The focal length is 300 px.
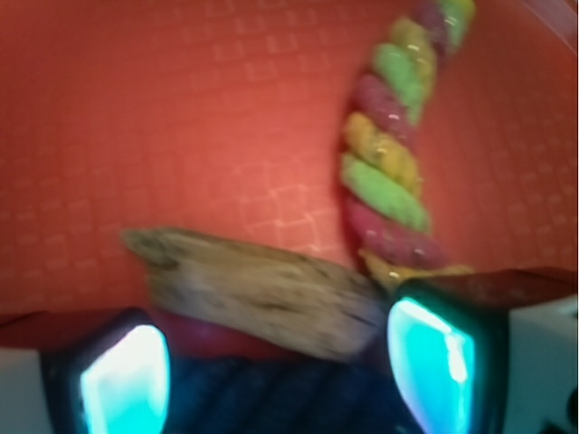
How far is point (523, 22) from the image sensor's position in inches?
3.99

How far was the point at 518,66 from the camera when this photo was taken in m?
0.099

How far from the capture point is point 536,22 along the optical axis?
0.334ft

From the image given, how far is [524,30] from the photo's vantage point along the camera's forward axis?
0.331 ft

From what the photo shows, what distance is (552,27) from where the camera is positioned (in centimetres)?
10.1

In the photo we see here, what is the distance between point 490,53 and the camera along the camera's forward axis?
9.9 cm

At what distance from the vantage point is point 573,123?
0.096 metres

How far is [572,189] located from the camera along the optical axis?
9.3 cm

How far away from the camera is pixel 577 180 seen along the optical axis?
93mm

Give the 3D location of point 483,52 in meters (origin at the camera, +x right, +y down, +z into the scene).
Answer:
(0.075, -0.060, 0.099)
